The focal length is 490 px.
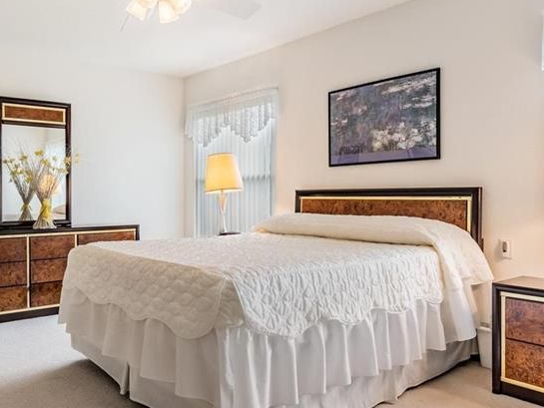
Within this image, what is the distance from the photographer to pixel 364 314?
243 cm

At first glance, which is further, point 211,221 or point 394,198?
point 211,221

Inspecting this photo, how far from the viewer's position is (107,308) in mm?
2600

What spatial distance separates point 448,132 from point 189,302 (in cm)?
243

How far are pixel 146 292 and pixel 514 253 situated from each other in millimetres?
2347

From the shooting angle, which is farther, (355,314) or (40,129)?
(40,129)

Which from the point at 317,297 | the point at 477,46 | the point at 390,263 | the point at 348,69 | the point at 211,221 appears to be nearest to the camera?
the point at 317,297

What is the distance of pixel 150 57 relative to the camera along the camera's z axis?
504 centimetres

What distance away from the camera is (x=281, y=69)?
4797 mm

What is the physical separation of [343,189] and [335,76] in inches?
38.4

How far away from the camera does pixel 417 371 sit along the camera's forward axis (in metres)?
2.92

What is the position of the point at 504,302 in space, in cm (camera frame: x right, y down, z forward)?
(122, 53, 282)

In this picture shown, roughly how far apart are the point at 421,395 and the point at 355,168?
193 centimetres

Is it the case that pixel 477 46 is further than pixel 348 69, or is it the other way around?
pixel 348 69

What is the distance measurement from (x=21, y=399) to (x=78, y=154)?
309 cm

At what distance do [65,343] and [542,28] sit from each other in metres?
3.77

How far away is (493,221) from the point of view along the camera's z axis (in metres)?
3.42

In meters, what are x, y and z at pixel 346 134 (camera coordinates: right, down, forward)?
(0.60, -0.58, 4.22)

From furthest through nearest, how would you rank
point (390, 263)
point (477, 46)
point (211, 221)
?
point (211, 221) → point (477, 46) → point (390, 263)

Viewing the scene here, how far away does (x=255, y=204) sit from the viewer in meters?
5.11

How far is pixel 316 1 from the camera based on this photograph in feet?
12.3

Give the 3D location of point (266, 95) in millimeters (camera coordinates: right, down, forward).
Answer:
(-81, -1073, 4893)

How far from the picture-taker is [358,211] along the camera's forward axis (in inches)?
159
